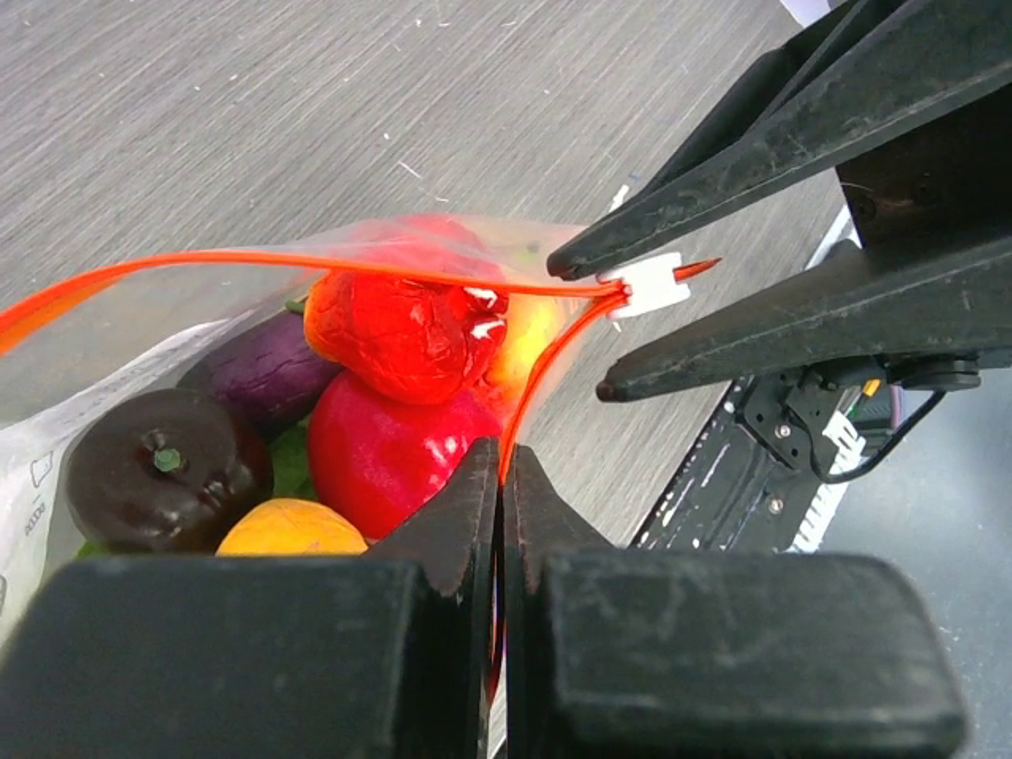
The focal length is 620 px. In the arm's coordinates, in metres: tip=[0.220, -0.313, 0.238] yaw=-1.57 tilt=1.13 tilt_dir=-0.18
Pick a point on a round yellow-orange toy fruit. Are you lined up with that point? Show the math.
Round yellow-orange toy fruit: pixel (282, 525)
Going straight down, the gripper lands at: (430, 470)
Gap right in the picture: about -0.046 m
Gap up in the picture: about -0.018 m
Picture right, in the arm's axes = (cos(yaw), sin(yaw)) = (cos(-1.57), sin(-1.57)) = (0.001, -1.000)
Picture up, in the arm's axes = (-sin(yaw), cos(yaw)) = (1.000, 0.001)
Move = gap right * picture right + gap up * picture up = -0.046 * (0.001, -1.000) + (-0.018) * (1.000, 0.001) = (-0.018, 0.046) m
New position = tip + move = (0.220, -0.313) + (-0.018, 0.046) = (0.202, -0.267) m
Distance to move = sqrt((-0.018)^2 + 0.046^2) = 0.049 m
Lined up (within 0.02 m)? 0.049 >= 0.02, so no
